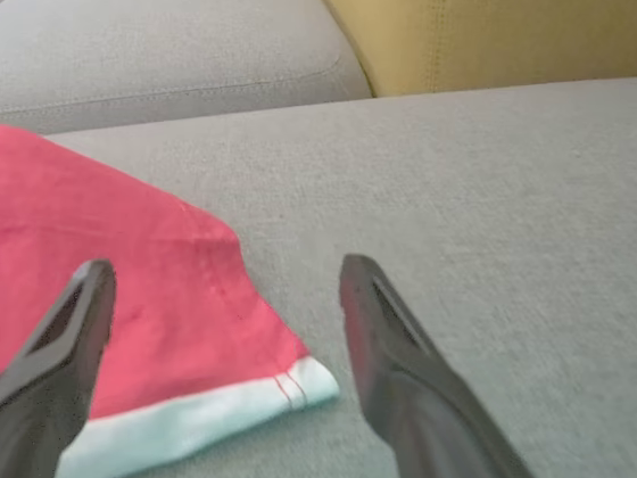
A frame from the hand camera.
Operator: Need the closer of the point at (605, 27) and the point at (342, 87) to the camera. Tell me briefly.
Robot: Closer: the point at (605, 27)
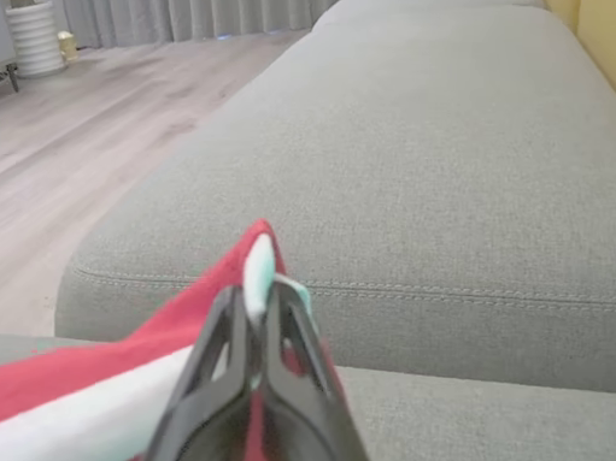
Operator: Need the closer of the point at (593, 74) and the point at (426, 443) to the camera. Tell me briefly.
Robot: Closer: the point at (426, 443)
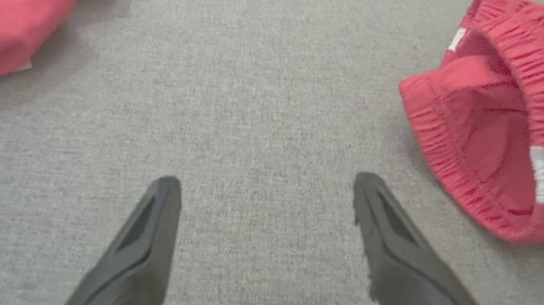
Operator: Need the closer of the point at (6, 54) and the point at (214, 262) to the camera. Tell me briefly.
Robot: Closer: the point at (214, 262)
